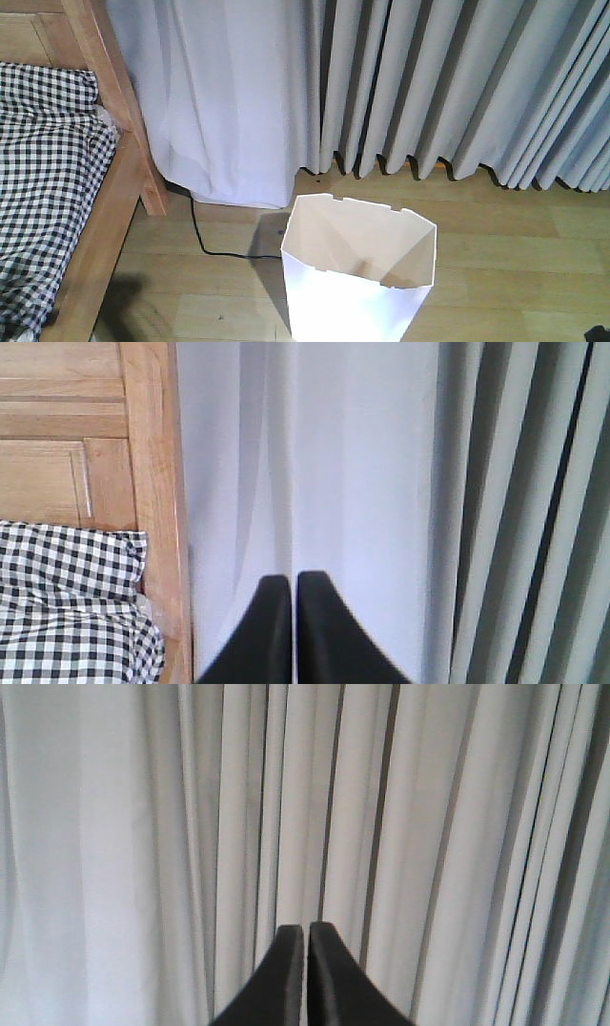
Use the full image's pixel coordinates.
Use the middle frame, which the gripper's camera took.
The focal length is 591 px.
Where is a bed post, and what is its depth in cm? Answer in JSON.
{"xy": [148, 432], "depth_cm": 81.8}
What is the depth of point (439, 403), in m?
0.99
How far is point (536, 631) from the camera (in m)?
1.17
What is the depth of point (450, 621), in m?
1.16
